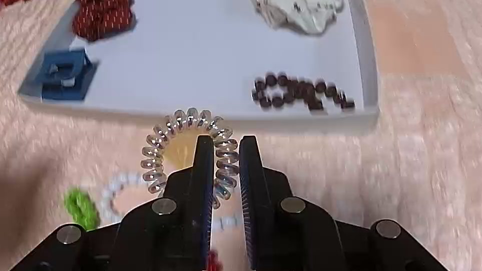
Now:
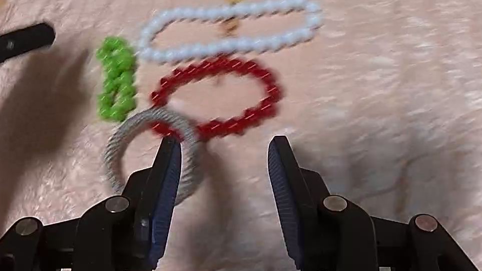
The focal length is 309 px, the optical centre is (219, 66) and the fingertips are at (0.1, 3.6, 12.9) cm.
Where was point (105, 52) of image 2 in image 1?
[71, 204]
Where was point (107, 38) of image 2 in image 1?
[71, 187]
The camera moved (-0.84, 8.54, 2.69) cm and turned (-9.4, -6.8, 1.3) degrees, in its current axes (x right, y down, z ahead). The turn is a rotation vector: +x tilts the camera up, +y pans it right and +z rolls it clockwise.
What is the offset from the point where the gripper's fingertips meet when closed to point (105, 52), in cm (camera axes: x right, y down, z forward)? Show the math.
Match in image 1: (71, 204)
Lens distortion: too large to triangulate
Estimated depth ≈ 20.9 cm
Right of the camera ≈ -8.1 cm
Down from the camera ≈ -1.0 cm
Offset = (right, down, depth) - fingertips = (-8.1, -1.0, 20.9) - (0.1, 3.6, 12.9) = (-8.2, -4.6, 8.0) cm
Between the fingers? no
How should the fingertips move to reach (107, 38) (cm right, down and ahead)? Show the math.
Match in image 1: (71, 187)
Lens distortion: too large to triangulate
Estimated depth ≈ 21.7 cm
Right of the camera ≈ -8.3 cm
Down from the camera ≈ -2.1 cm
Offset = (right, down, depth) - fingertips = (-8.3, -2.1, 21.7) - (0.1, 3.6, 12.9) = (-8.4, -5.7, 8.8) cm
Between the fingers? no
